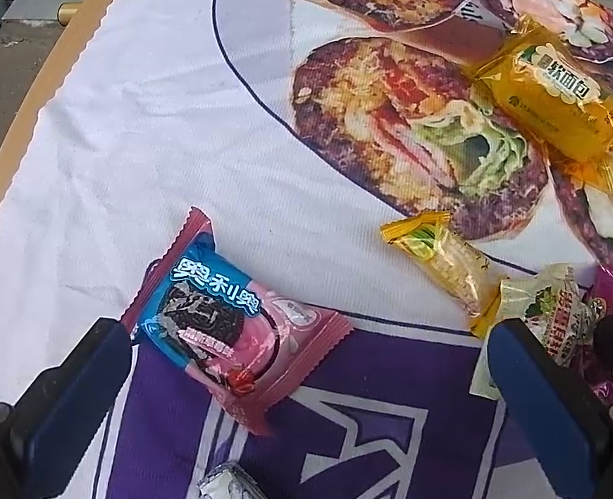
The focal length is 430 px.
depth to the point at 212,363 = 15.4 cm
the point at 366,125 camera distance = 21.2 cm
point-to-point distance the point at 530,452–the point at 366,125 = 18.4 cm
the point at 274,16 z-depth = 23.4 cm
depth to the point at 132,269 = 19.0 cm
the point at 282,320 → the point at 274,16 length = 18.2 cm
